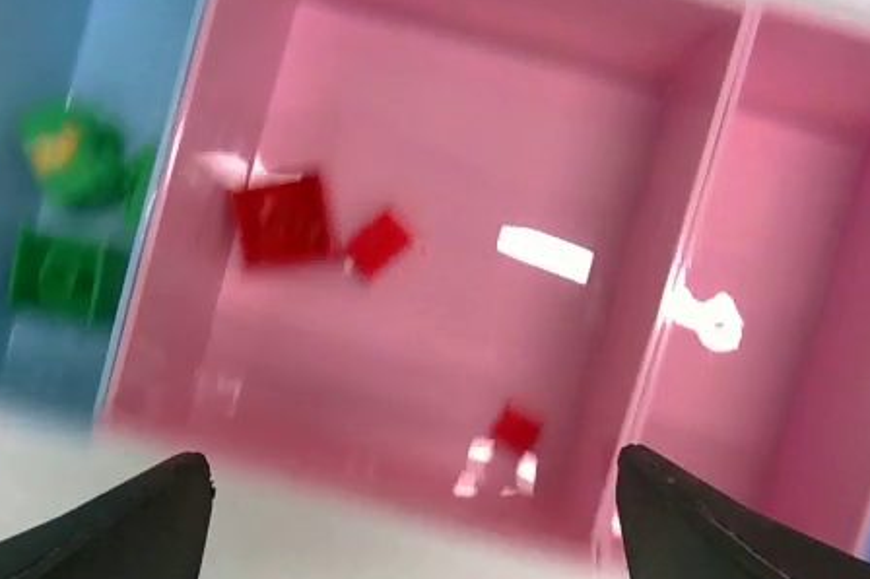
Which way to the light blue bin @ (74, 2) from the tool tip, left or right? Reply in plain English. Left, no doubt.
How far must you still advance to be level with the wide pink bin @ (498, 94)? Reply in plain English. Still 17.7 cm.
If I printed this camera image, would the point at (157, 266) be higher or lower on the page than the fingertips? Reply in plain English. The point at (157, 266) is higher in the camera image.
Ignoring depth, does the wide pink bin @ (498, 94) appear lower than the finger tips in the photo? No.
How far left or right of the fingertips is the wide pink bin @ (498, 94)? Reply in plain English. 2.8 cm to the right or so.
